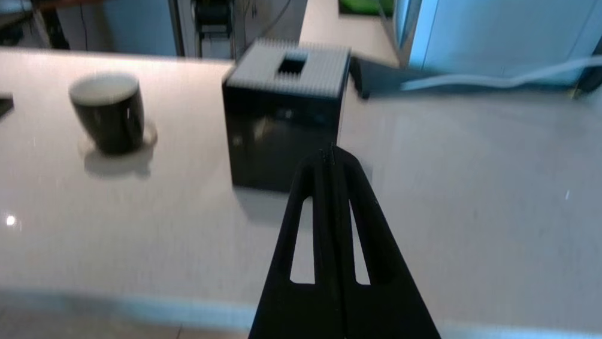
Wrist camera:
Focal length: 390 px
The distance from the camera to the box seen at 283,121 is 42.8 cm.
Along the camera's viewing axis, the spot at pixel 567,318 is 36.8 cm out.
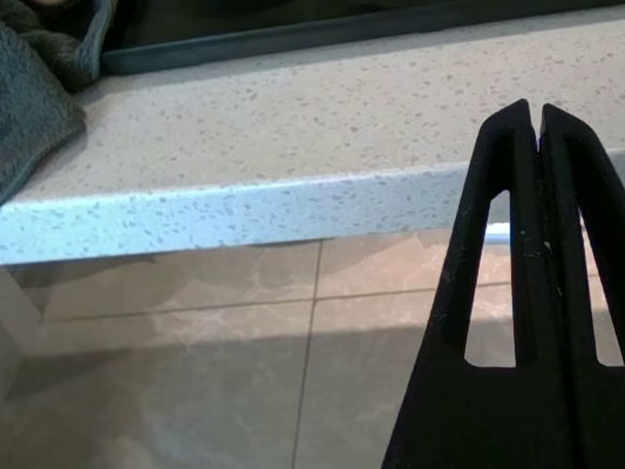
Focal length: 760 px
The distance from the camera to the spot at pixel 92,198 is 39.1 cm.
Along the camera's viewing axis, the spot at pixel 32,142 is 41.0 cm out.
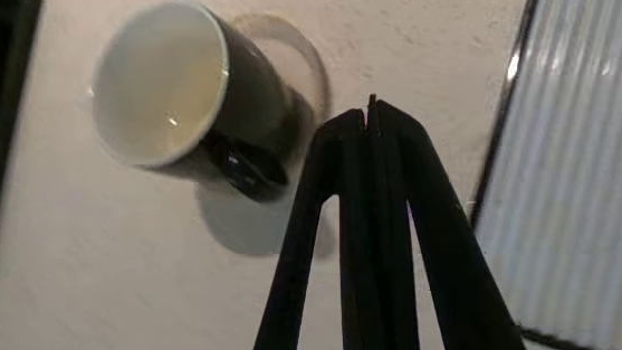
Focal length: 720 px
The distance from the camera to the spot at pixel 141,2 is 51.4 cm.
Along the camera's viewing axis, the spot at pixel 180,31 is 37.2 cm out.
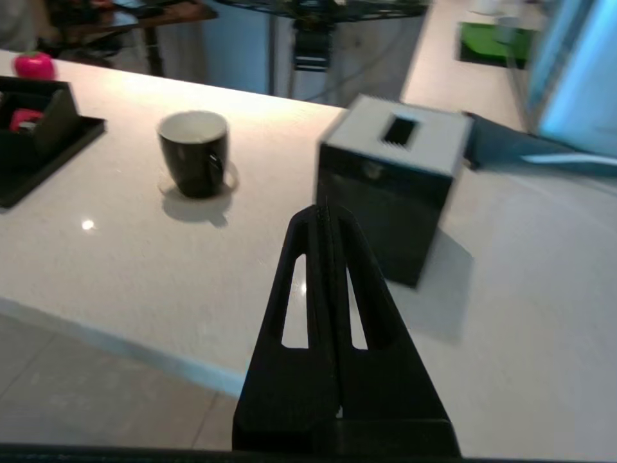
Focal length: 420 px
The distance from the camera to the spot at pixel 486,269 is 47.9 cm.
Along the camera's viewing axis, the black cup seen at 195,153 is 50.5 cm out.
